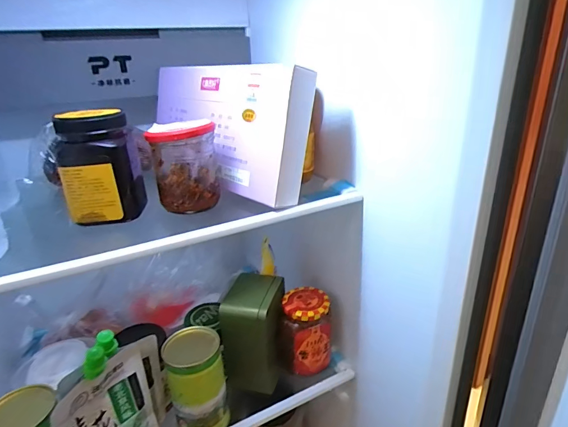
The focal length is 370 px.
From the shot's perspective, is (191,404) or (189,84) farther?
(189,84)

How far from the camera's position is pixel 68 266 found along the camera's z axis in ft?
0.99

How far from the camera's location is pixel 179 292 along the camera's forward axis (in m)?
0.62

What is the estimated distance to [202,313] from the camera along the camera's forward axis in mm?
511

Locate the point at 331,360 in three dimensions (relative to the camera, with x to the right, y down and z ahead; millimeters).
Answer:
(71, 217, 550)

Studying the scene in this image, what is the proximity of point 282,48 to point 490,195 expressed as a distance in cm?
35.9

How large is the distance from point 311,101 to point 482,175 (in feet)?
0.57

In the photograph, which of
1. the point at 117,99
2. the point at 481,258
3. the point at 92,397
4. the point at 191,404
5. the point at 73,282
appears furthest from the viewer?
the point at 117,99

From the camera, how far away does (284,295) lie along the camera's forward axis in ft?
1.70

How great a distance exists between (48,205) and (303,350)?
1.279 feet

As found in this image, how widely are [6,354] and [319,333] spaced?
0.36 metres

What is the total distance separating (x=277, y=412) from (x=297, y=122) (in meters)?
0.37

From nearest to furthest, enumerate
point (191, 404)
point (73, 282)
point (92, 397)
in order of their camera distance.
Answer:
point (92, 397) < point (191, 404) < point (73, 282)

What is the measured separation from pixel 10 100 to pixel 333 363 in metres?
0.55

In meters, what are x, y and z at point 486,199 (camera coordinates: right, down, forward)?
(0.167, -0.011, 0.306)

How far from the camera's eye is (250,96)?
0.39 metres

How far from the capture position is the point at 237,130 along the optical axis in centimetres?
41.5

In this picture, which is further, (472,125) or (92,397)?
(92,397)

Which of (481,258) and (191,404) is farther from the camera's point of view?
(191,404)

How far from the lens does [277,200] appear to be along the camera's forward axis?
0.38m

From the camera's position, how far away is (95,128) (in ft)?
1.11

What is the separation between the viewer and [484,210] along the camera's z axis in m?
0.31

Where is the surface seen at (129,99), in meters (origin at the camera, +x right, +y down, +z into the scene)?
(-0.224, -0.165, 0.539)
